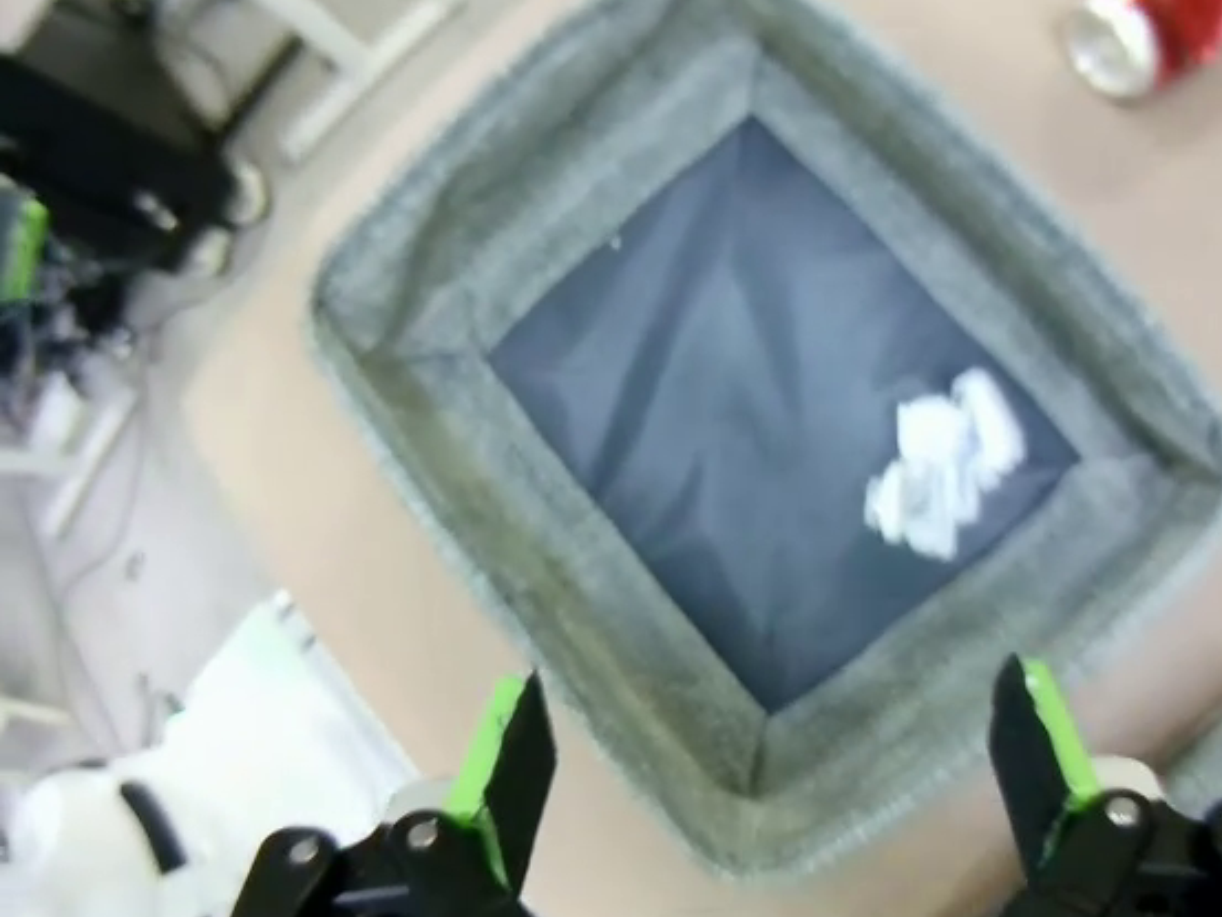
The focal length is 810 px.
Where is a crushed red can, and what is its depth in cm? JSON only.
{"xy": [1170, 7], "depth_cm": 25.8}
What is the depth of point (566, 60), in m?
0.28
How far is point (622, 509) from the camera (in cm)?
33.6
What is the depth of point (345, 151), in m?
1.42
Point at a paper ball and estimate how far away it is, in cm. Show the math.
Pixel: (944, 460)
Edges: (885, 541), (993, 384)
Apparent span = √((993 - 885)² + (541 - 384)²) = 191 px
Real span ≈ 7.5 cm
Distance from the camera = focal length · real span / apparent span = 810 · 7.5 / 191 = 31.8 cm
